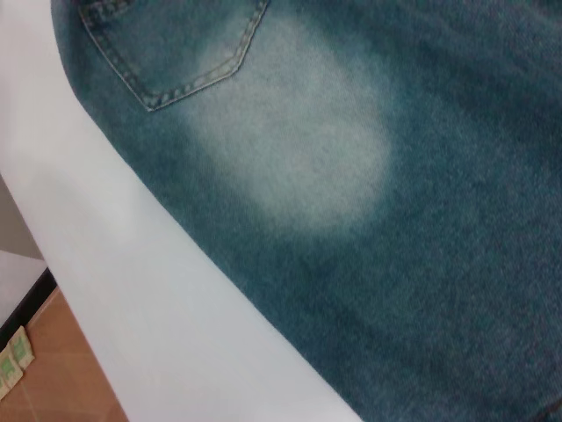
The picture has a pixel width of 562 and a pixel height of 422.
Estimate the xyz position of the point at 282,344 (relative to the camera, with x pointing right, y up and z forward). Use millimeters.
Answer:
(-2, -62, 253)

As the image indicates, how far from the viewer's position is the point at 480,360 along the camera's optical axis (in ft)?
0.681

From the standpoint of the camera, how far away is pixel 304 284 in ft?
0.835

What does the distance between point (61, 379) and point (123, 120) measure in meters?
1.454

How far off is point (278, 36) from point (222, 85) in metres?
0.044

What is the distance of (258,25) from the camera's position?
1.043ft

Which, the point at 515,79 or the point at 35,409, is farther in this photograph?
the point at 35,409

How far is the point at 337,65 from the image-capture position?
282mm

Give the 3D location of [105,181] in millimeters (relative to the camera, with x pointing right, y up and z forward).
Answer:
(-118, 20, 350)

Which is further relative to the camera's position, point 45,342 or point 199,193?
point 45,342

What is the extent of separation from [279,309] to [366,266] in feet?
0.157

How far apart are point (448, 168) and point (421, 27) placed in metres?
0.075

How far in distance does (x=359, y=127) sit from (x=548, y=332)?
12.5cm

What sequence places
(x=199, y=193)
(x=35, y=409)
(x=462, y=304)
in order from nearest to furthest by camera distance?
(x=462, y=304) → (x=199, y=193) → (x=35, y=409)

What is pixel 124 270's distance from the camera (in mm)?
319

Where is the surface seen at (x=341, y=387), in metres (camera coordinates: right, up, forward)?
(0.023, -0.076, 0.232)

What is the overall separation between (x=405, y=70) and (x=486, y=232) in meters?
0.090

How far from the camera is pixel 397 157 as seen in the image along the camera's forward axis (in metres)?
0.250

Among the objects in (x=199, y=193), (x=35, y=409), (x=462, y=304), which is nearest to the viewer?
(x=462, y=304)

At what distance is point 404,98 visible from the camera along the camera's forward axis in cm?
25.7

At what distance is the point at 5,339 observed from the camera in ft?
5.696

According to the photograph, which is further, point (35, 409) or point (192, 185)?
point (35, 409)

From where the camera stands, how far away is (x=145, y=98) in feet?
1.123
